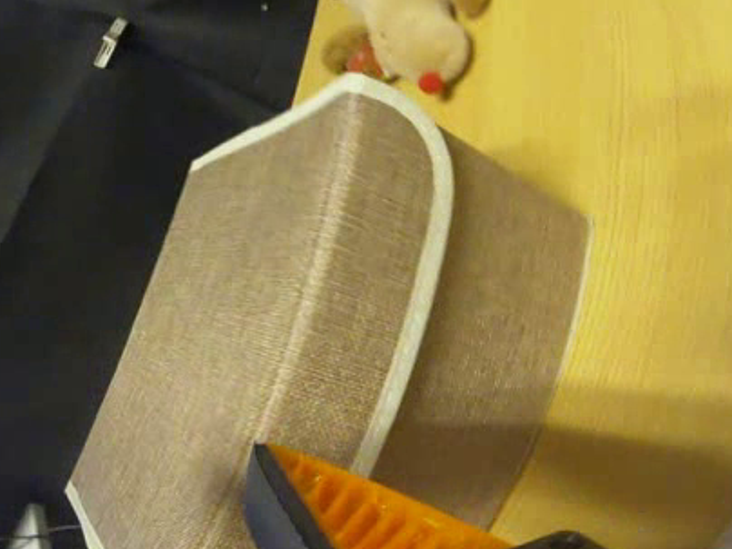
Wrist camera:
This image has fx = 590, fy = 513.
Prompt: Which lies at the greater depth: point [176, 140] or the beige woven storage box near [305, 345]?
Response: point [176, 140]

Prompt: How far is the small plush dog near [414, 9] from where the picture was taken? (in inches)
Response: 18.3 in

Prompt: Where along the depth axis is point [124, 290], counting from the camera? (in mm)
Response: 943 mm

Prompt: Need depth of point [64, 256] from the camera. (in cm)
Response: 89.7 cm

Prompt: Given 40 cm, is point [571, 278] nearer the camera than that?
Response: yes

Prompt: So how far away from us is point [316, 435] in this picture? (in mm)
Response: 198 mm

